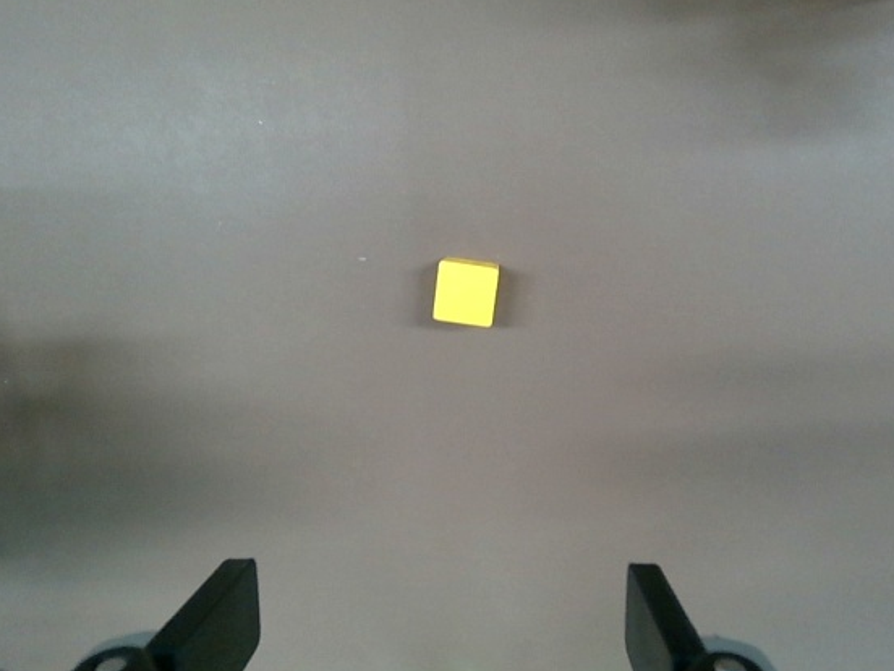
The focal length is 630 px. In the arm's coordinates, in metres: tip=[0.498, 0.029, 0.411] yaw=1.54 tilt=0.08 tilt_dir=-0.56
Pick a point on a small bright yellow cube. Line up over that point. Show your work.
Small bright yellow cube: pixel (465, 284)
Spot straight below the gripper: (492, 331)
Error right in the picture ~ -0.019 m
Error up in the picture ~ 0.047 m
Picture right, in the arm's axes = (cos(yaw), sin(yaw)) = (cos(1.54), sin(1.54)) = (0.031, 1.000)
Picture up, in the arm's axes = (-sin(yaw), cos(yaw)) = (-1.000, 0.031)
Move = error right * picture right + error up * picture up = -0.019 * (0.031, 1.000) + 0.047 * (-1.000, 0.031) = (-0.048, -0.018) m
Target = tip + move = (0.498, 0.029) + (-0.048, -0.018) = (0.450, 0.011) m
Distance to move = sqrt((-0.048)**2 + (-0.018)**2) = 0.051 m
Lined up to begin with (within 0.02 m)? 0.051 >= 0.02, so no
